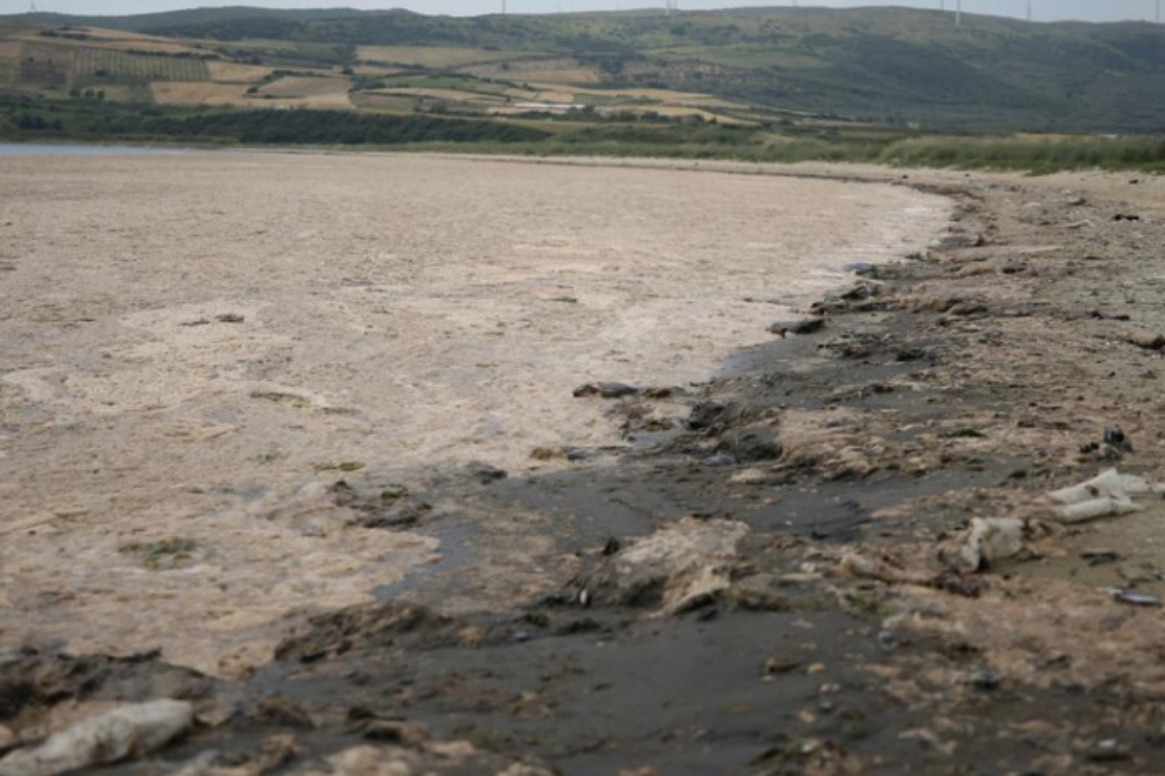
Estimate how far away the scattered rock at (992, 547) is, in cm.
473.4
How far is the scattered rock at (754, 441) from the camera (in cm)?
704.5
